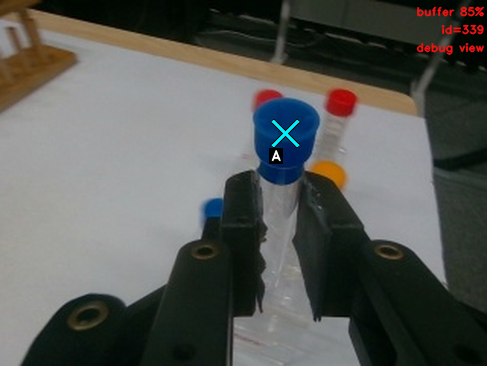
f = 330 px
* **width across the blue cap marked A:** 14 mm
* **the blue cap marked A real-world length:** 22 mm
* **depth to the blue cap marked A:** 77 mm
